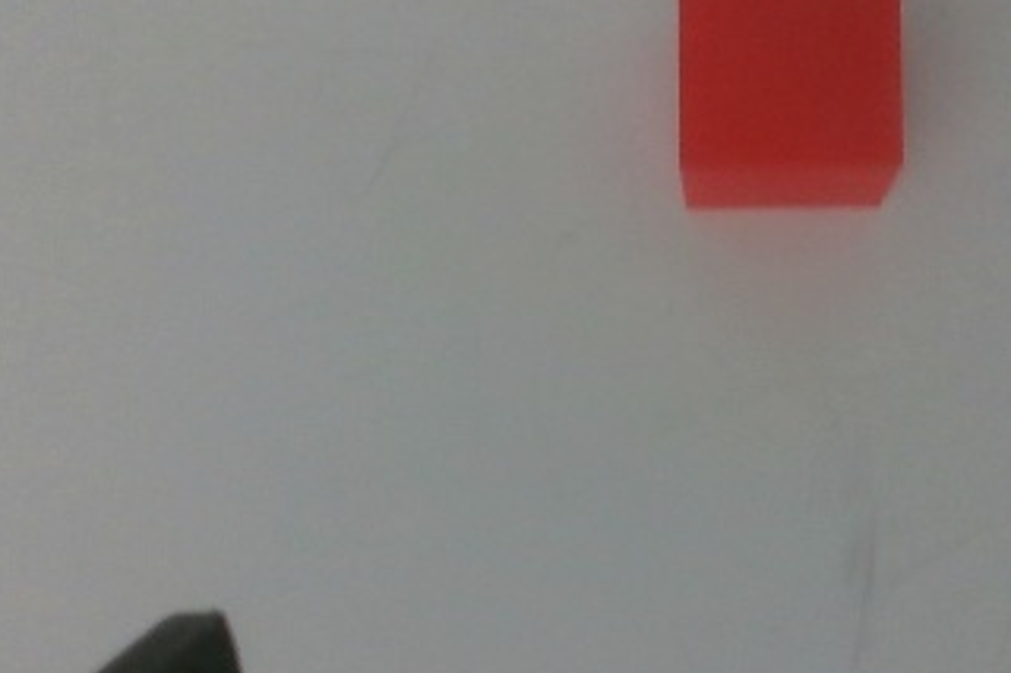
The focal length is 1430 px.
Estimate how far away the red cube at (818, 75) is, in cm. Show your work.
Real span ≈ 4.7 cm
Opposite edges: (676, 79), (900, 74)
Span in pixels = √((900 − 676)² + (79 − 74)²) = 224 px
Depth = focal length × real span ÷ span in pixels = 1430 × 4.7 ÷ 224 = 30.0 cm
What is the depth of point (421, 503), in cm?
34.9
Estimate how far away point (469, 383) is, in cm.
35.2
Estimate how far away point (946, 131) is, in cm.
34.9
